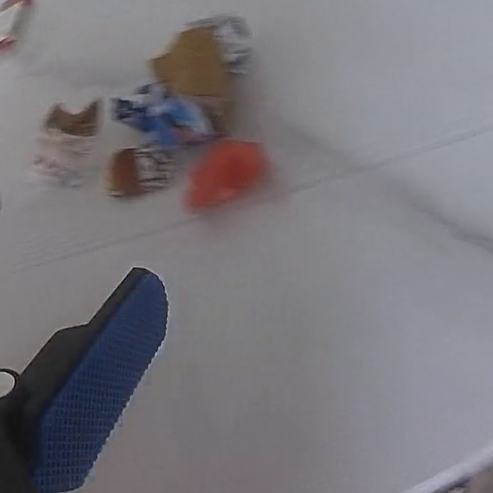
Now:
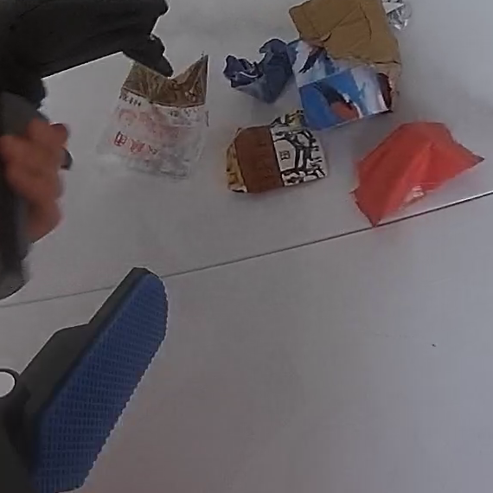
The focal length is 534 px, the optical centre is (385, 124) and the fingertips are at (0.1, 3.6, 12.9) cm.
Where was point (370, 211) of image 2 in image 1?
[194, 209]
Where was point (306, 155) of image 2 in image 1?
[161, 168]
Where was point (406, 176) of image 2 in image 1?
[219, 182]
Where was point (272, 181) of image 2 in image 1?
[136, 188]
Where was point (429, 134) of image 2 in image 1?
[240, 150]
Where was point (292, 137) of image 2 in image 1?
[152, 155]
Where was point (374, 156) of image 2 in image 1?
[201, 168]
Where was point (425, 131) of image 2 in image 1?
[239, 148]
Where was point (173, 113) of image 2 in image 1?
[78, 141]
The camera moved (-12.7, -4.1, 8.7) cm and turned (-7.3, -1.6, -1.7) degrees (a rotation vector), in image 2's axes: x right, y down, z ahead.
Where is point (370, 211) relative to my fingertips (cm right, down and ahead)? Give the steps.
In image 1: (194, 209)
Lens distortion: too large to triangulate
Depth by eye ≈ 29.2 cm
Right of the camera = (x − centre x) × depth / focal length = (370 − 385) × 29.2 / 534 = -0.8 cm
Down from the camera = (y − centre y) × depth / focal length = (211 − 124) × 29.2 / 534 = 4.8 cm
From the fingertips = (right, down, depth) − fingertips = (-0.8, 4.8, 29.2) − (0.1, 3.6, 12.9) = (-0.9, 1.2, 16.3) cm
Would the fingertips close on that exact spot? no
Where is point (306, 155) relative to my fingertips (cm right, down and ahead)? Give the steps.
In image 1: (161, 168)
Lens distortion: too large to triangulate
Depth by eye ≈ 33.4 cm
Right of the camera = (x − centre x) × depth / focal length = (306 − 385) × 33.4 / 534 = -4.9 cm
Down from the camera = (y − centre y) × depth / focal length = (155 − 124) × 33.4 / 534 = 1.9 cm
From the fingertips = (right, down, depth) − fingertips = (-4.9, 1.9, 33.4) − (0.1, 3.6, 12.9) = (-5.0, -1.7, 20.5) cm
Would the fingertips close on that exact spot? no
